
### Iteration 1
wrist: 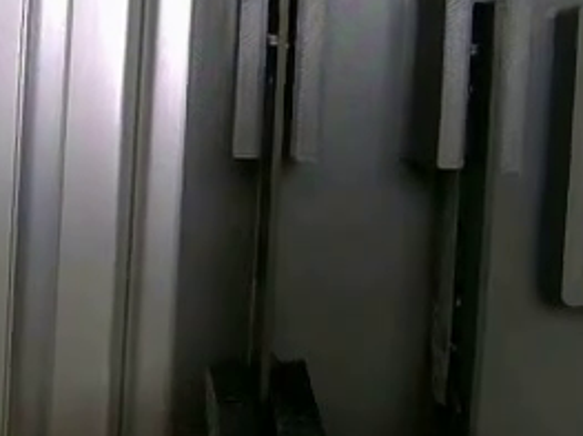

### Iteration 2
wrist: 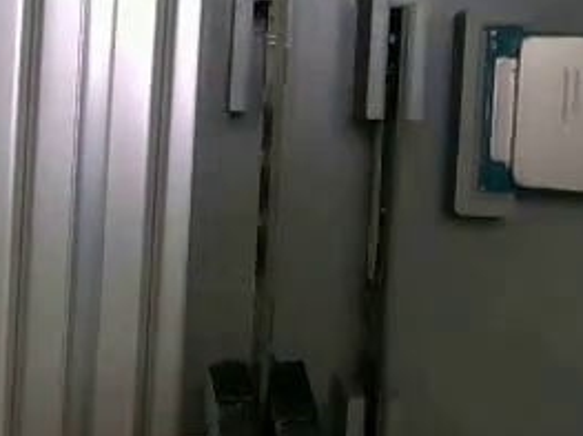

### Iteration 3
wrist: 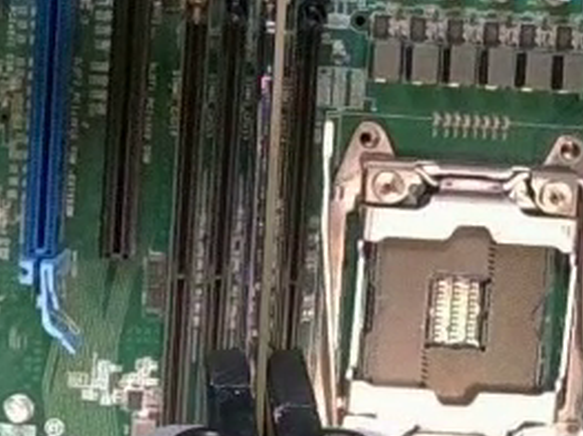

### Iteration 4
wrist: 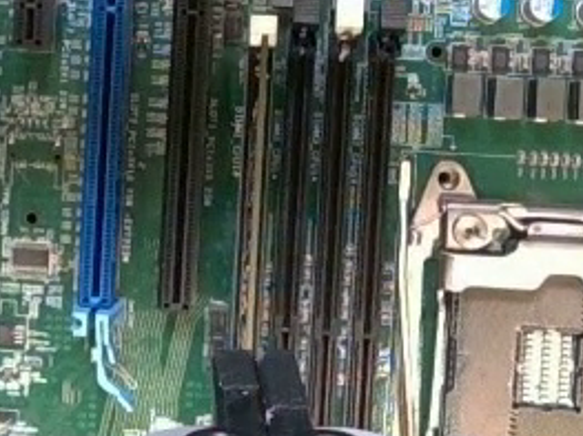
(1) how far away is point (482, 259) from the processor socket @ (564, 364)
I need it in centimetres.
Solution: Roughly 4 centimeters
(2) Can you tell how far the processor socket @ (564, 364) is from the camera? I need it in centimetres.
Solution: Roughly 23 centimeters
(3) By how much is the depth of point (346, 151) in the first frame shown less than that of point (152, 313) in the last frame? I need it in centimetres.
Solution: 5 centimeters
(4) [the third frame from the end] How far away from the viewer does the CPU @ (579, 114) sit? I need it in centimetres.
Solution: Roughly 25 centimeters
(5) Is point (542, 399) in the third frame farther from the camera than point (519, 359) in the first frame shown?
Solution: Yes
